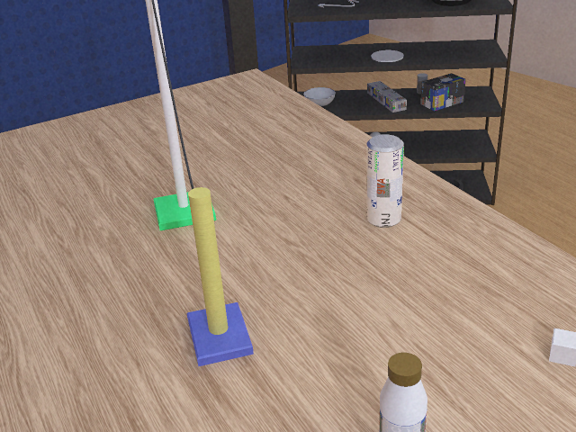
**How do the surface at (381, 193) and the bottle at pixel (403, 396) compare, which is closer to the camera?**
The bottle at pixel (403, 396)

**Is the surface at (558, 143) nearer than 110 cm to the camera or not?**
No

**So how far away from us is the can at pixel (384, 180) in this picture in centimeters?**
102.2 cm

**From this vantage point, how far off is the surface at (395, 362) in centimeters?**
63.3 cm

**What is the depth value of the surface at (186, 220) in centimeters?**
109.8 cm

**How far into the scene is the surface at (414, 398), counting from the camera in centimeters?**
63.1 cm

